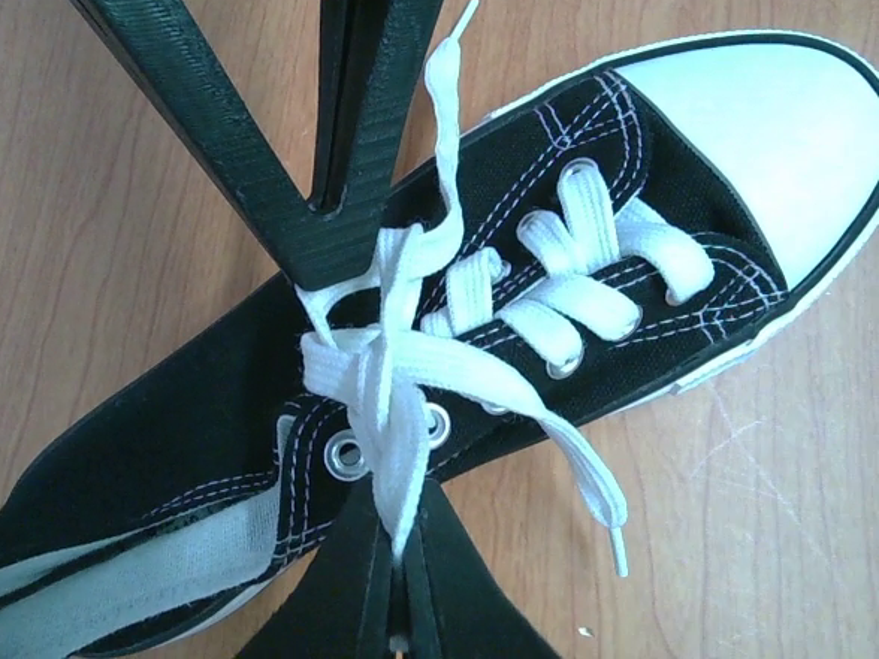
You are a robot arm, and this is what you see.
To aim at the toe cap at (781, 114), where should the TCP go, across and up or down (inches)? Roughly 3.5 in to the right and 2.1 in up.
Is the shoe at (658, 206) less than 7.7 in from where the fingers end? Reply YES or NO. YES.
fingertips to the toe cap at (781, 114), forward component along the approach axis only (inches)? Estimated 2.8 in.
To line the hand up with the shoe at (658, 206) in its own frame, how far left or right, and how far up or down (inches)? The in-plane displacement from the gripper axis to the shoe at (658, 206) amounts to 2.4 in to the right and 1.4 in up.
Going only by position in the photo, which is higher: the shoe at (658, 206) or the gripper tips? The shoe at (658, 206) is higher in the photo.
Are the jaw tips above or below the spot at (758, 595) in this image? In the image, the jaw tips are above the spot at (758, 595).
